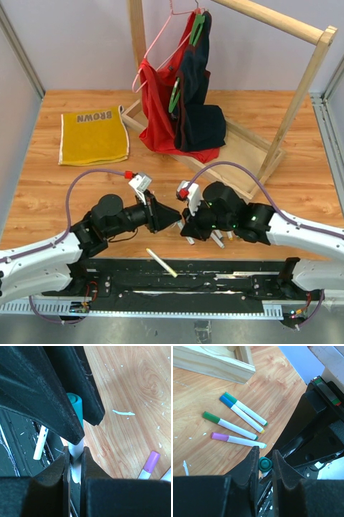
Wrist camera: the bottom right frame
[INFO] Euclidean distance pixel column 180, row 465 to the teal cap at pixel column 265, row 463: 169 mm.
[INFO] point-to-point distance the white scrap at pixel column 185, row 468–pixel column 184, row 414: 93 mm.
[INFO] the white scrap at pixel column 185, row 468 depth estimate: 241 mm.
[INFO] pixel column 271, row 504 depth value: 309 mm.
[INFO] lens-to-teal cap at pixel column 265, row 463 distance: 126 mm.
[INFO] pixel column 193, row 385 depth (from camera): 305 mm.
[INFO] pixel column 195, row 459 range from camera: 255 mm.
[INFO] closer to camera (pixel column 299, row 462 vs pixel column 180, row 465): Pixel column 299, row 462.
